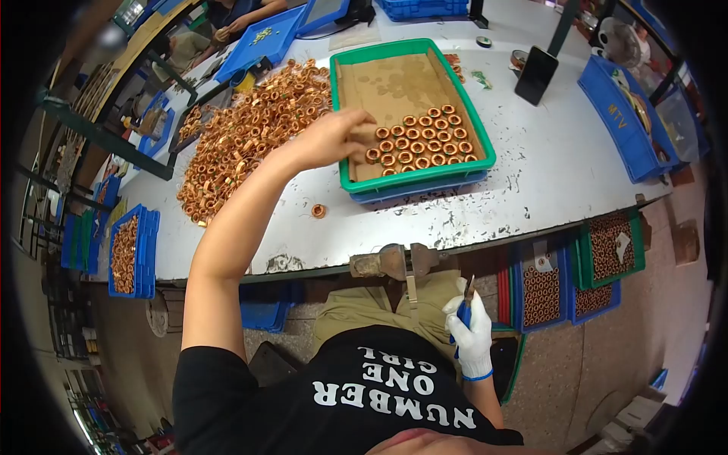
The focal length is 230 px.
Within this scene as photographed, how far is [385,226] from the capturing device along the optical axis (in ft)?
1.418

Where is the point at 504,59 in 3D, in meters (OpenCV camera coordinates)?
(0.417, -0.515, 0.483)

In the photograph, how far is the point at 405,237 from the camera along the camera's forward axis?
42.0 cm

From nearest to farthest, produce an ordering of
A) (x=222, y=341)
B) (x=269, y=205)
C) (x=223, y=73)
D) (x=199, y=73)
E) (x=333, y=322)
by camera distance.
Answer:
(x=222, y=341)
(x=269, y=205)
(x=333, y=322)
(x=223, y=73)
(x=199, y=73)

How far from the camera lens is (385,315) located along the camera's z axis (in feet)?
1.844

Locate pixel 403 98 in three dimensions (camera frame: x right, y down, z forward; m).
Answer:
(0.071, -0.263, 0.421)

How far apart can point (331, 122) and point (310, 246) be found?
255mm

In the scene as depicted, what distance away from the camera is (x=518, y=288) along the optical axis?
29.60 inches

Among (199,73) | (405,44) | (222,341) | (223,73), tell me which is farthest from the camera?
(199,73)

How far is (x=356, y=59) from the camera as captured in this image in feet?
1.484

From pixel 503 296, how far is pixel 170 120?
183.4 centimetres

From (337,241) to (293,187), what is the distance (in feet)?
0.544

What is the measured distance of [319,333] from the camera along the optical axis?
574 mm

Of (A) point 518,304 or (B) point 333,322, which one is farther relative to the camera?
(A) point 518,304

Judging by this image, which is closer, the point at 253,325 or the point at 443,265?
the point at 443,265

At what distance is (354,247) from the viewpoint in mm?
430

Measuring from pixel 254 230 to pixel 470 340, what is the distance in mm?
337

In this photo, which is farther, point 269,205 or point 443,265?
point 443,265

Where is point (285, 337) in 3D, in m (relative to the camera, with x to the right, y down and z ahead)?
(-0.469, 0.626, 1.160)

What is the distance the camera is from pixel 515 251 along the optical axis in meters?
0.830

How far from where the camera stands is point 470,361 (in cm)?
28.9

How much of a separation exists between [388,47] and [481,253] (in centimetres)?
96.4

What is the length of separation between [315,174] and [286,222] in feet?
0.398
